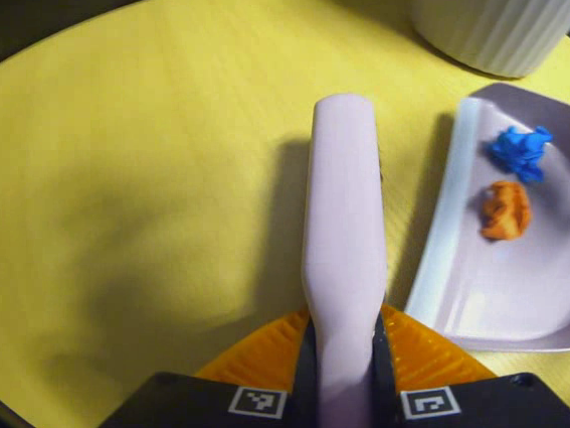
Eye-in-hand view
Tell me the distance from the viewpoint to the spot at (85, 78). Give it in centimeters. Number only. 23.7
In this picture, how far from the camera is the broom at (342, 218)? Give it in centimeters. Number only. 11.6
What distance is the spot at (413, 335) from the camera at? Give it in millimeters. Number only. 107
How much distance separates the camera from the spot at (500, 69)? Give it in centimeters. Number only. 22.5
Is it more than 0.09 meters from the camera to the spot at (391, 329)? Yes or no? Yes.
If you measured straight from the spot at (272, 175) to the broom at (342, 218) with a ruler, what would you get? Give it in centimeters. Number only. 9.0
